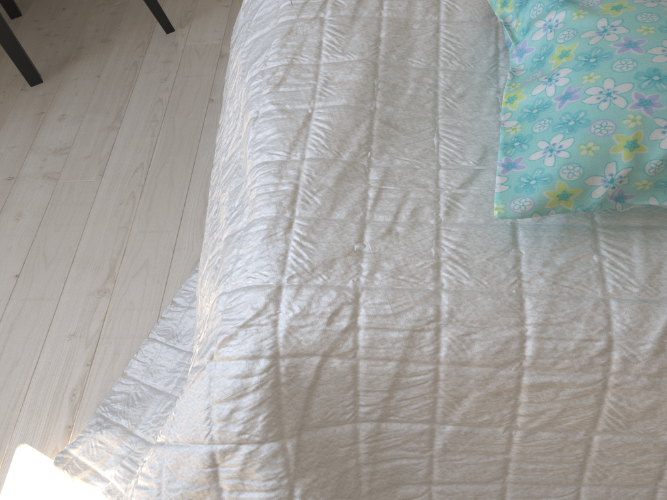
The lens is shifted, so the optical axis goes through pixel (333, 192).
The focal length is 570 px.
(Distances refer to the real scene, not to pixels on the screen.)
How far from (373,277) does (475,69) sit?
0.34 m

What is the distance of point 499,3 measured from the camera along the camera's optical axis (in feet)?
2.38

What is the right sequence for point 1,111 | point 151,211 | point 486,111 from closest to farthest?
point 486,111 → point 151,211 → point 1,111

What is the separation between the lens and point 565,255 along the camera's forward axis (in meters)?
0.59

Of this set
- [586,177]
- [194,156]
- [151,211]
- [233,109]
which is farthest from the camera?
[194,156]

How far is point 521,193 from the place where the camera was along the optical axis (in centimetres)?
57

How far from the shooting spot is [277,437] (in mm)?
581

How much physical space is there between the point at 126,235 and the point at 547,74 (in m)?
0.98

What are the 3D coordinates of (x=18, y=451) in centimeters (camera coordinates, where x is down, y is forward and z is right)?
(46, 102, -56)

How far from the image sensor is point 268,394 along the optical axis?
581 millimetres

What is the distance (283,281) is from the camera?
61 cm

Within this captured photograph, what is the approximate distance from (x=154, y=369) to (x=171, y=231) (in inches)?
12.5

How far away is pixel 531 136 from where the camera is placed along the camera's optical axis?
599 mm

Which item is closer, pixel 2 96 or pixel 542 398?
pixel 542 398

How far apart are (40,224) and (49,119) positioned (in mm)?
350

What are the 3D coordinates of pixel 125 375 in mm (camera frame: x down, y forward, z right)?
(347, 1083, -392)

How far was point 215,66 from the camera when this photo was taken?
1.60 meters

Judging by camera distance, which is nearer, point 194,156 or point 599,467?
point 599,467

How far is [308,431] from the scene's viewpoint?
1.97 ft

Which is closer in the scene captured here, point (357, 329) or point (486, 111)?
point (357, 329)

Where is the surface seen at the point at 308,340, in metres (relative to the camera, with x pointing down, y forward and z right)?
(0.15, 0.58, -0.03)

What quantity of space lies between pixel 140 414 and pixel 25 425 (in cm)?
23

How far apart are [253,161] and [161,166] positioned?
0.75m
